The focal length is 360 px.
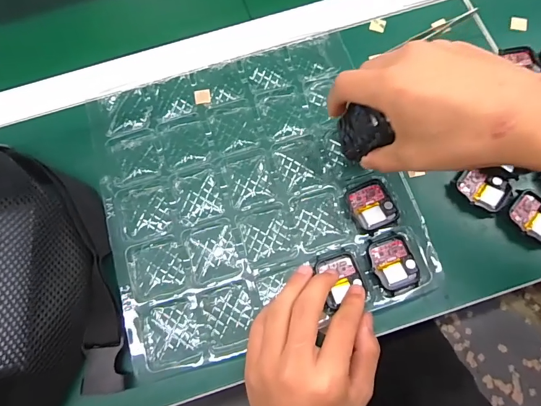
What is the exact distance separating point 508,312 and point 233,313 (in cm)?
96.6

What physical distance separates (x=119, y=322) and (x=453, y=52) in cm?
31.0

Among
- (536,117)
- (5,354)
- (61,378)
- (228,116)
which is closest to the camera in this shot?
(536,117)

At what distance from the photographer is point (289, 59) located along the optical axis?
376 millimetres

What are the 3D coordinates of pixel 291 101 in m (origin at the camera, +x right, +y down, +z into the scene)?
(0.021, -0.101, 0.363)

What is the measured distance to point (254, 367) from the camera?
0.906 ft

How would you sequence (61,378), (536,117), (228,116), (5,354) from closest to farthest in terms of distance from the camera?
(536,117)
(5,354)
(61,378)
(228,116)

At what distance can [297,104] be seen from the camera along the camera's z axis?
1.187 feet

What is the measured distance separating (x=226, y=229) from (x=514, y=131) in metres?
0.22

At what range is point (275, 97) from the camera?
364mm

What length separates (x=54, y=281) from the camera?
0.29m

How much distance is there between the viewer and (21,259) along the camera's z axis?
0.894 feet

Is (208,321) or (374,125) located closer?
(374,125)

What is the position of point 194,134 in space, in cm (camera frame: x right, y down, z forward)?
(-7.5, -6.7, 35.8)

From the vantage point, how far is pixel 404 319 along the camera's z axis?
306 millimetres

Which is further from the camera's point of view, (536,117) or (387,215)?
(387,215)

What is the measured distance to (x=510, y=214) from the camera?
0.32 metres

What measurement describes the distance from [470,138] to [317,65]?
19.9 cm

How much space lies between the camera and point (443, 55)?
0.23 m

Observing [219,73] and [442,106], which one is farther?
[219,73]

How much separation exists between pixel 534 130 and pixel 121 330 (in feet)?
1.03

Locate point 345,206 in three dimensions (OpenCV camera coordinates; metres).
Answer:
(0.069, 0.003, 0.333)

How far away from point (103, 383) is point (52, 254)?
10.9cm
